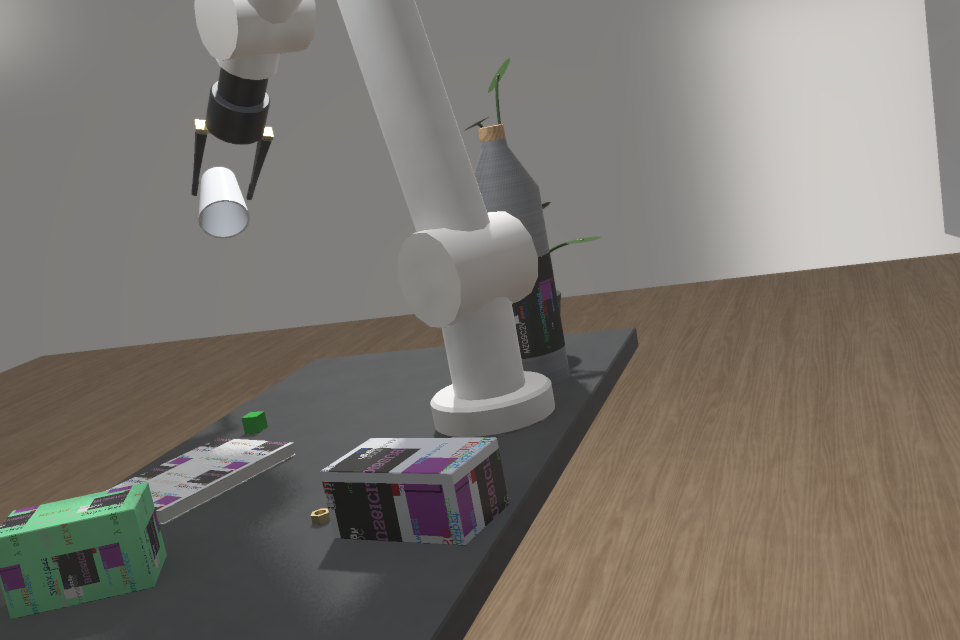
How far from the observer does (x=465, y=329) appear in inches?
42.85

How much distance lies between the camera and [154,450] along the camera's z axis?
4.184 meters

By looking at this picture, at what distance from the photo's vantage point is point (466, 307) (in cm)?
106.0

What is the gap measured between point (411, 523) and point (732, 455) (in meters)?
2.325

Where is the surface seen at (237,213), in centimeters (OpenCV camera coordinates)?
(-34.9, -15.3, 149.3)

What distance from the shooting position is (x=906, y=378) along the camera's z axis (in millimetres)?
3410

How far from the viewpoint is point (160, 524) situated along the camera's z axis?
100.4 cm

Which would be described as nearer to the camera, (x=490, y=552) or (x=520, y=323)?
(x=490, y=552)

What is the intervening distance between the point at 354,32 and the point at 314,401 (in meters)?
0.501

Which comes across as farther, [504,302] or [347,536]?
[504,302]

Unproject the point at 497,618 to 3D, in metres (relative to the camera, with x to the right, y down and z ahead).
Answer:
(0.039, 0.668, 2.319)

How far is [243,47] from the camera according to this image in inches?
49.10

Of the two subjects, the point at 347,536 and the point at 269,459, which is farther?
the point at 269,459

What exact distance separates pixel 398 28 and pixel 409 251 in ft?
0.754

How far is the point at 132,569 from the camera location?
2.795 feet

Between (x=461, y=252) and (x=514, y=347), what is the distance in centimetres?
12.9

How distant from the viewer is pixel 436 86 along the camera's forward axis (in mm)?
1084
